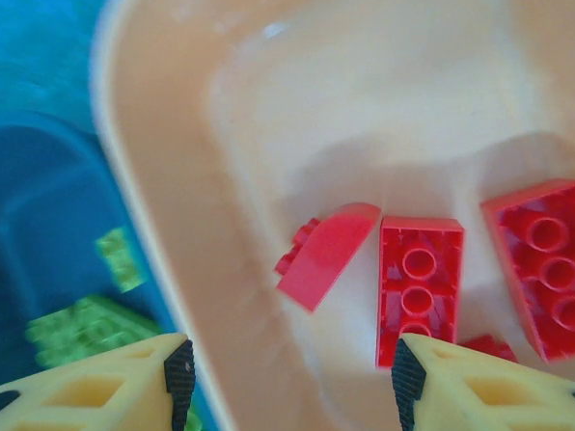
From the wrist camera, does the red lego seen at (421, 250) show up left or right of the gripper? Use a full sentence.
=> For alignment with the red lego seen at (421, 250), the direction of travel is right.
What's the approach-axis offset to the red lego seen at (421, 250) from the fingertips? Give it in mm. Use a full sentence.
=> Only counting the approach direction, the red lego seen at (421, 250) is forward of the fingertip plane by 57 mm.
